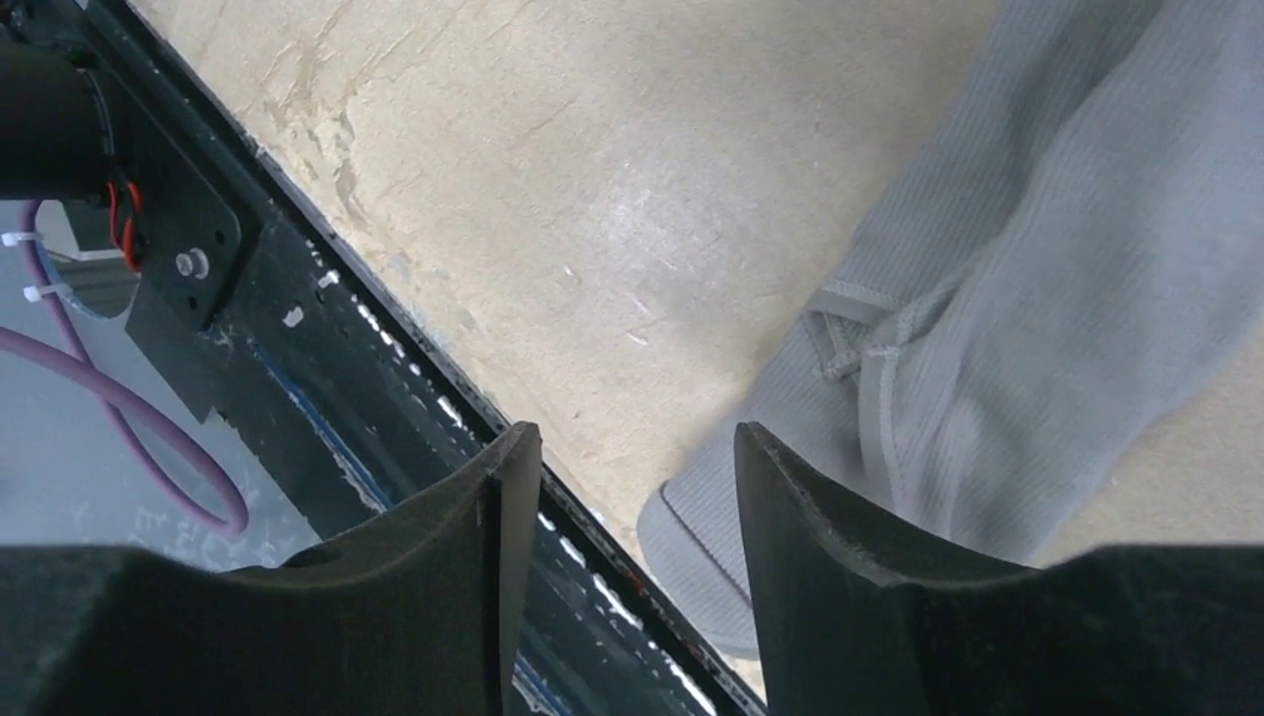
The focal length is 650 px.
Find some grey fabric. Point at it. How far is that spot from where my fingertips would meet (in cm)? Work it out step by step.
Where the fingertips would meet: at (637, 435), depth ~ 15.0 cm
Grey fabric: at (1038, 302), depth ~ 13.9 cm
Forward = object depth - fingertip depth = 13.9 - 15.0 = -1.1 cm
Right of the fingertips ~ 8.7 cm
Down from the fingertips ~ -3.0 cm
Total distance = sqrt(forward**2 + right**2 + down**2) = sqrt((-1.1)**2 + 8.7**2 + (-3.0)**2) = 9.3 cm
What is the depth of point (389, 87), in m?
0.228
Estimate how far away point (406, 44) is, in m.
0.220
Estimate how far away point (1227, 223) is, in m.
0.121
